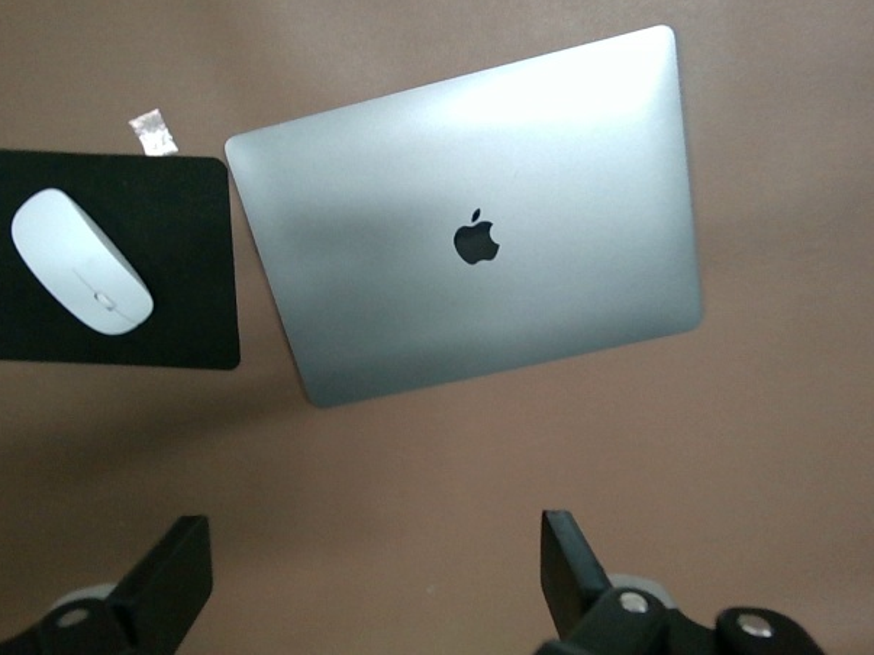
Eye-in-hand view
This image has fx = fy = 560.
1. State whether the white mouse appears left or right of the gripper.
Left.
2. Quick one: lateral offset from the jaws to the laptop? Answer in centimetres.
Right by 6.2 centimetres.
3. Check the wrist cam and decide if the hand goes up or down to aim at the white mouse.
Up.
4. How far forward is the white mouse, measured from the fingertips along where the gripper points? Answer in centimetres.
Approx. 23.3 centimetres.
